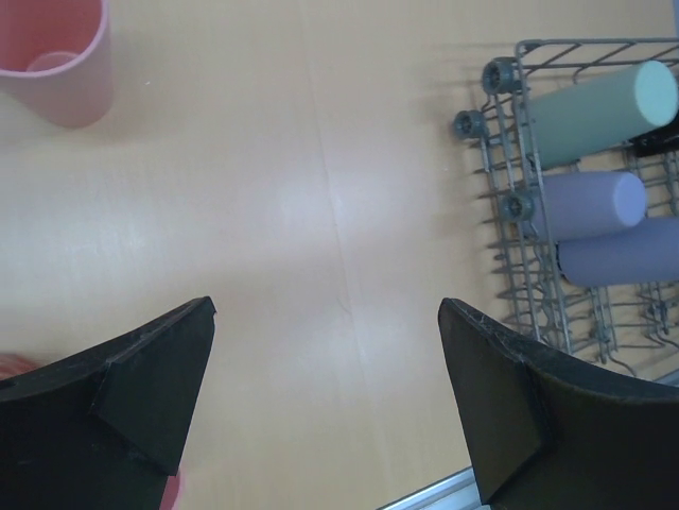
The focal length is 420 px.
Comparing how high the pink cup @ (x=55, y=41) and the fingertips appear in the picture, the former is higher.
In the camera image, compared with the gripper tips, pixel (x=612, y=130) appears higher.
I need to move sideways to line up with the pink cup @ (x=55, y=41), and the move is 208 mm to the left.
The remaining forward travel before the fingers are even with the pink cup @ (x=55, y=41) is 240 mm.
